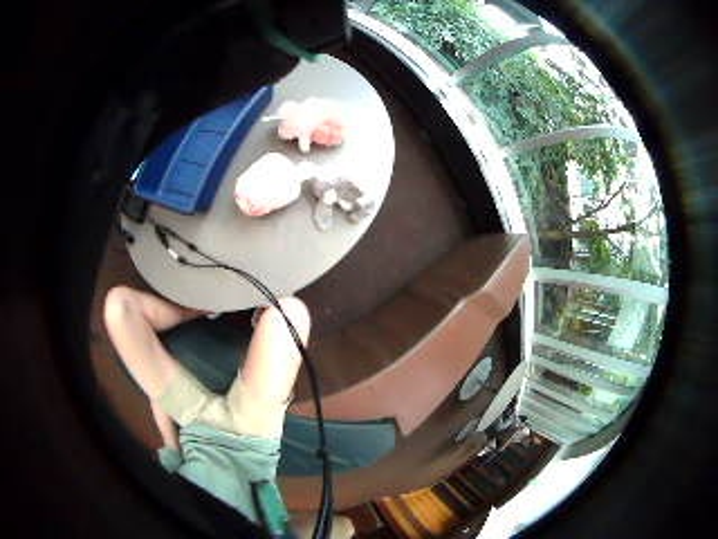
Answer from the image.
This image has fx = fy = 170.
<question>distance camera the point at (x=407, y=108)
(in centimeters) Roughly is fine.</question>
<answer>100</answer>
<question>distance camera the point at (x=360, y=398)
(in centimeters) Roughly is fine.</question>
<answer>52</answer>
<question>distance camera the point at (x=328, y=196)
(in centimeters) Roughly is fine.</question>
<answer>34</answer>
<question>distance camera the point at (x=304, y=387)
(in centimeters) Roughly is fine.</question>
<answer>51</answer>
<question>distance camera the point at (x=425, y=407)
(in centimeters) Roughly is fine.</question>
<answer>63</answer>
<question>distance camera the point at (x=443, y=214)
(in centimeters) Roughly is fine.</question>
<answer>107</answer>
